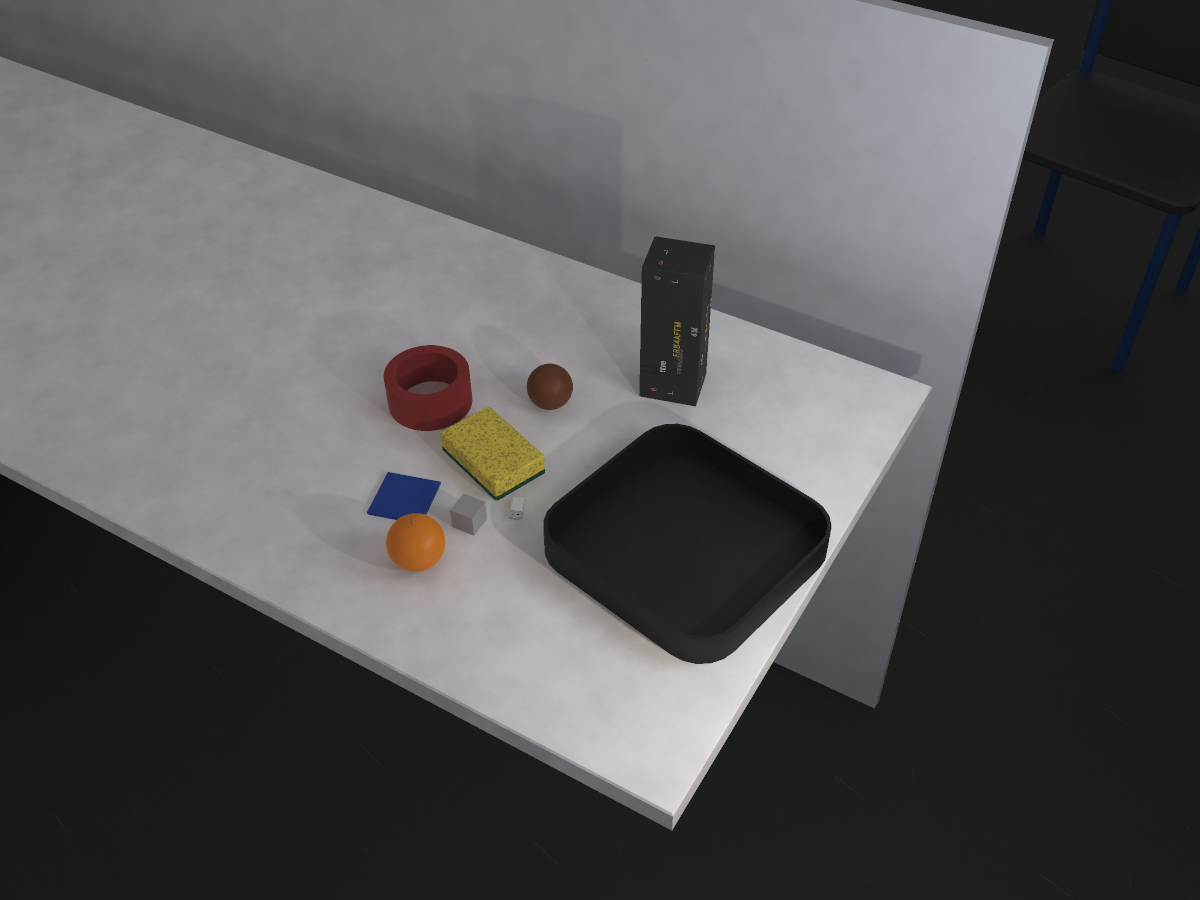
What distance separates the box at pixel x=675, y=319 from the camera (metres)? 1.46
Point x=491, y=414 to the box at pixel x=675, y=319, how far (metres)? 0.25
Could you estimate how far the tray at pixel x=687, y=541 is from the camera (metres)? 1.39
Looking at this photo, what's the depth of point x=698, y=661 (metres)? 1.28
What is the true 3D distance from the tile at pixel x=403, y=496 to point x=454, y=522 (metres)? 0.08
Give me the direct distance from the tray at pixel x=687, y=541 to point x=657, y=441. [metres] 0.15
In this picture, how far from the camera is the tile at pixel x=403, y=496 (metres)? 1.44
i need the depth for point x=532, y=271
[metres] 1.75
